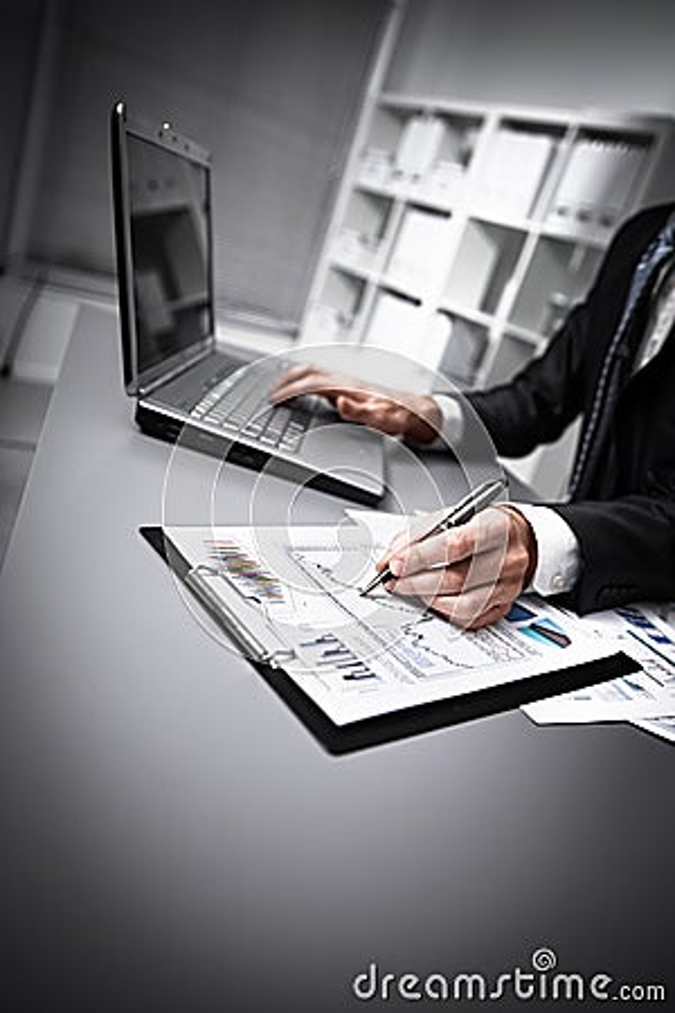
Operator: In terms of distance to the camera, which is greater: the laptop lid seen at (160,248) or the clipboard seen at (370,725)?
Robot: laptop lid
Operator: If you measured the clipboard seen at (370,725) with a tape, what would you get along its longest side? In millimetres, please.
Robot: 325
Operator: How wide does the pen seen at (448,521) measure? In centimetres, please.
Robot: 0.9
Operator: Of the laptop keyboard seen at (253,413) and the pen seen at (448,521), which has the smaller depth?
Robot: pen
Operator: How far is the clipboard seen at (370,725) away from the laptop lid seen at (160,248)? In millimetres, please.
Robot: 614
